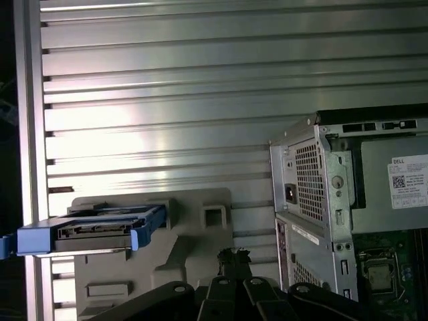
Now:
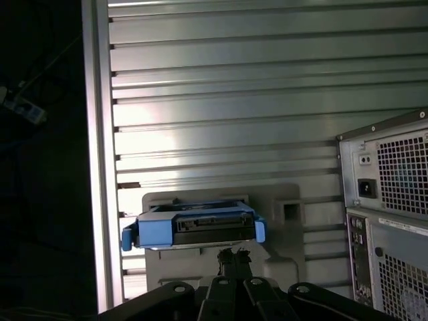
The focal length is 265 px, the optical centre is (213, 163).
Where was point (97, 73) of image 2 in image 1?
[29, 78]
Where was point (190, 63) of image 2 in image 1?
[123, 67]
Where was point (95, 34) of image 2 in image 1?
[27, 39]
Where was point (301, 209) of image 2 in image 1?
[222, 215]
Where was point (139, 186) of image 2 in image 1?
[72, 190]
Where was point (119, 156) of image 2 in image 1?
[51, 160]
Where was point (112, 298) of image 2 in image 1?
[42, 303]
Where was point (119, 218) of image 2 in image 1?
hidden
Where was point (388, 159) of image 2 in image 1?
[301, 165]
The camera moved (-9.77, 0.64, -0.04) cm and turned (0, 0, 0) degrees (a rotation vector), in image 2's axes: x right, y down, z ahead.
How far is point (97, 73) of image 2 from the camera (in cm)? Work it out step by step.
Same point in image 1: (29, 78)
Lens distortion: small
Without the rotation = (29, 78) rotated by (0, 0, 0) degrees = (29, 78)
Disparity in x = 29 - 97 = -68 px
Pixels from centre = 29 - 213 = -184 px
Depth = (focal length * move right - pixels from centre * move ahead) / disparity = (265 * (-9.77) - (-184) * (-0.04)) / (-68) = (-2589.05 - 7.36) / (-68) = -2596.41 / (-68) = 38.2 cm
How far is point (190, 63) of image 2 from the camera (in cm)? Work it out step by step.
Same point in image 1: (123, 67)
Lens distortion: small
Without the rotation = (123, 67) rotated by (0, 0, 0) degrees = (123, 67)
Disparity in x = 123 - 190 = -67 px
Pixels from centre = 123 - 213 = -90 px
Depth = (focal length * move right - pixels from centre * move ahead) / disparity = (265 * (-9.77) - (-90) * (-0.04)) / (-67) = (-2589.05 - 3.6) / (-67) = -2592.65 / (-67) = 38.7 cm
